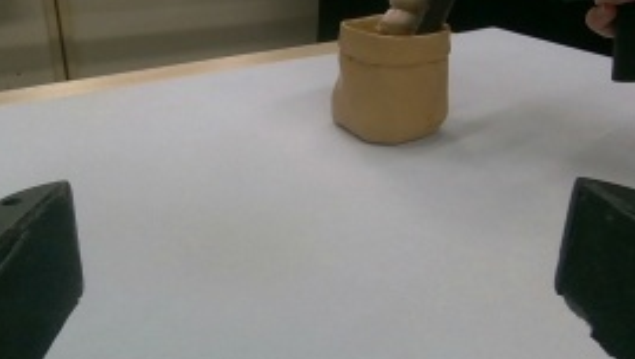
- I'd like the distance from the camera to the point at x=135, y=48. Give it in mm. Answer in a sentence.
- The camera is separated from the point at x=135, y=48 by 1502 mm.
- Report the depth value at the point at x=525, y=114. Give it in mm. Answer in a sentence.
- The point at x=525, y=114 appears at a camera distance of 440 mm.
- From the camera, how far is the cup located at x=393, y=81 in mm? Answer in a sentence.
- The cup located at x=393, y=81 has a depth from the camera of 343 mm.
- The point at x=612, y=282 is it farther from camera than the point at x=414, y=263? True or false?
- False.
